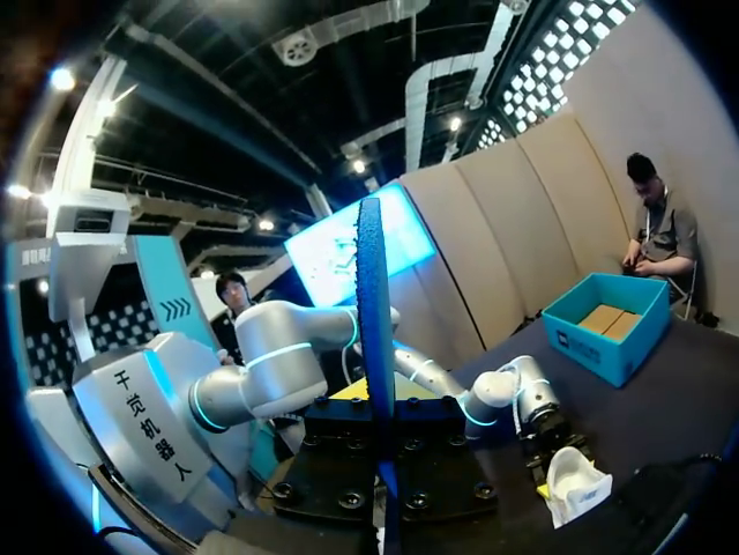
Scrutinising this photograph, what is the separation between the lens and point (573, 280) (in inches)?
81.77

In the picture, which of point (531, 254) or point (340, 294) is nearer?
point (340, 294)

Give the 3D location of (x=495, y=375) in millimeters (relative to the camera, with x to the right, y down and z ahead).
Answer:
(254, 209, 494)

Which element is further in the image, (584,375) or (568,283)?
(568,283)

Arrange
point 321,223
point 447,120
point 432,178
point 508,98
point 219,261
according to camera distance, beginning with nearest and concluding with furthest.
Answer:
point 321,223 < point 432,178 < point 508,98 < point 447,120 < point 219,261

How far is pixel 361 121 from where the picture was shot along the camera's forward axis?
14.799 feet

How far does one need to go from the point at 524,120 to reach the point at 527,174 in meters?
3.304

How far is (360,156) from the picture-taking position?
220.36 inches

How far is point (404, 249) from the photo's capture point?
6.192ft

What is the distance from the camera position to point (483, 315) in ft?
6.653

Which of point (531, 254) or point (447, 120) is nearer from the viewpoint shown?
point (531, 254)

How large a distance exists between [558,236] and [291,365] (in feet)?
8.727

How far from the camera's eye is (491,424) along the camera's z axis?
1.752ft

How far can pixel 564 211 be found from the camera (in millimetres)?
1956

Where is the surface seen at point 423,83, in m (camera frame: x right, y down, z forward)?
(0.721, -3.896, 3.503)

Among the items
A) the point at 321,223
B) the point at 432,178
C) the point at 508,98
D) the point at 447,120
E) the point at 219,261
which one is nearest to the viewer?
the point at 321,223

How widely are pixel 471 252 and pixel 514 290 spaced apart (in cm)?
61.9

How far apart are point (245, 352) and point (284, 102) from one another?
455.9cm

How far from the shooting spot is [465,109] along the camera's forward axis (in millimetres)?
4715

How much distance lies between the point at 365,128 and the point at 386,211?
13.797 feet

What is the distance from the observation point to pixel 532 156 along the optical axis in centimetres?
194.7

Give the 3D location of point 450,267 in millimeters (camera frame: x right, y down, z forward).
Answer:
(537, -139, 1967)

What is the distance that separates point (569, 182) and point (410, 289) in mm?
2025
